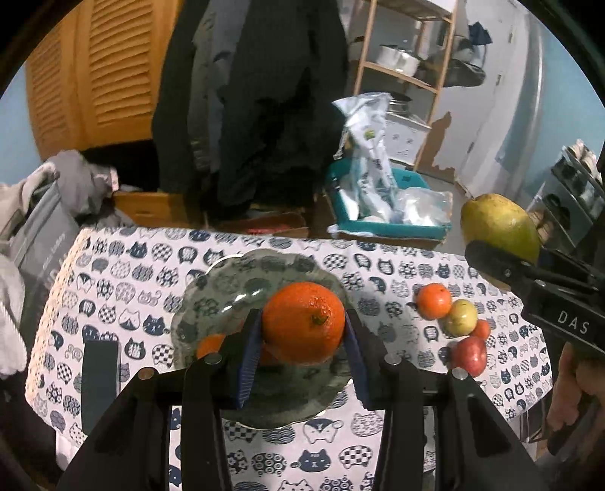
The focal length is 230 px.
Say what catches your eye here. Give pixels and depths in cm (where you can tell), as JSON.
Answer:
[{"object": "orange", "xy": [303, 321], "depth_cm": 10.1}, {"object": "glass plate", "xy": [212, 298]}]

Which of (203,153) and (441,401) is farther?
(203,153)

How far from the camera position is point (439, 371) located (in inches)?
11.95

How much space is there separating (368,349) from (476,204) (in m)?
0.126

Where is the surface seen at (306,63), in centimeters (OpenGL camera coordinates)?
(1.2, 42.1, -38.2)

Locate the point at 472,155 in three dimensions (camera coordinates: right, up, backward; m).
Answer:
(1.416, 0.818, -1.394)

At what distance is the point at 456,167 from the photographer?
1.557 metres

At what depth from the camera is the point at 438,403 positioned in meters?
0.060

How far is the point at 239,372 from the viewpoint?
0.072m

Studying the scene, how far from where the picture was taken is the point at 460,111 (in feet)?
3.832

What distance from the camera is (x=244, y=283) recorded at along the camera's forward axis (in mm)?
364

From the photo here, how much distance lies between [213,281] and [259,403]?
0.658 ft

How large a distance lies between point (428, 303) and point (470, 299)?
18.0 centimetres

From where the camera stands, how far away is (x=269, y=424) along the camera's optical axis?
0.204 metres

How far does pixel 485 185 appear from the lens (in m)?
1.354

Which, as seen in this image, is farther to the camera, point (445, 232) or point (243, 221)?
point (243, 221)

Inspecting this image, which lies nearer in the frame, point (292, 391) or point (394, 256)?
point (292, 391)
